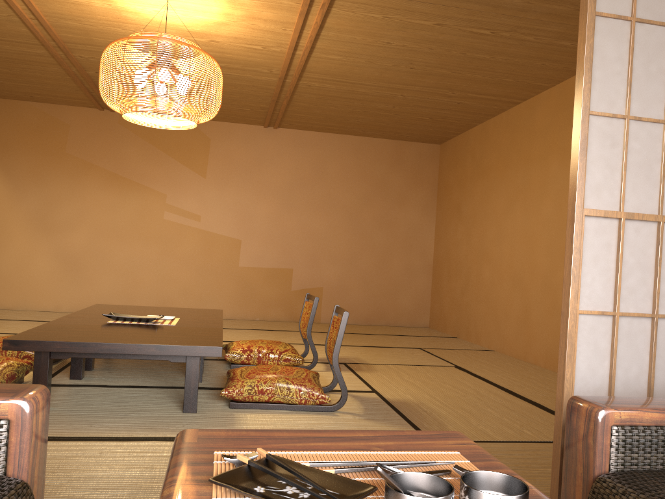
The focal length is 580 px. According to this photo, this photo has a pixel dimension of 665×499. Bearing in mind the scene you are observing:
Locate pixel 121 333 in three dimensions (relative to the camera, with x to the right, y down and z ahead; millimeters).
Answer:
(-1123, 386, 3059)

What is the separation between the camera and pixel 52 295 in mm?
6958

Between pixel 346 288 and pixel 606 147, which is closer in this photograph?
pixel 606 147

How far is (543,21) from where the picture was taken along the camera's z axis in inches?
152

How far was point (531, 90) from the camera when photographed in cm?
531

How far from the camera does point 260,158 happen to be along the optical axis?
7.40m

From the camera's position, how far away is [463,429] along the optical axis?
9.60ft

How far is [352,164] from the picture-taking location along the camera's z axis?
7.63m

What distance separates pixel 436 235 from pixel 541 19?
4.17 metres

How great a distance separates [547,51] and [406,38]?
1.08 meters

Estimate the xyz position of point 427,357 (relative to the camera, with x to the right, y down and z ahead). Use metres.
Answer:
(0.86, 0.87, 5.21)

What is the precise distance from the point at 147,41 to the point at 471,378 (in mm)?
3219

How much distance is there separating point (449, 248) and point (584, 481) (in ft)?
20.1

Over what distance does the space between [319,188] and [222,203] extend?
1.28m

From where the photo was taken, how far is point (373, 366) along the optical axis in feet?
15.1

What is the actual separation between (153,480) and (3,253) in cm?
590

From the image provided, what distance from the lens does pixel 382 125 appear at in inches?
275

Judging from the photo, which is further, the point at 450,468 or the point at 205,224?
the point at 205,224

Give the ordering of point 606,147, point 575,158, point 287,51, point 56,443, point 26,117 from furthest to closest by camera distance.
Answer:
point 26,117 → point 287,51 → point 606,147 → point 56,443 → point 575,158

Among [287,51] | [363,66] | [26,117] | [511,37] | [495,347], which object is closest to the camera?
[511,37]

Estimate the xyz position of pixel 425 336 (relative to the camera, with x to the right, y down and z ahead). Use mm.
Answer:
(1096, 892, 6772)

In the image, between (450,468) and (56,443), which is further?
(56,443)

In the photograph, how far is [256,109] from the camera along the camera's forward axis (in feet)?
21.7
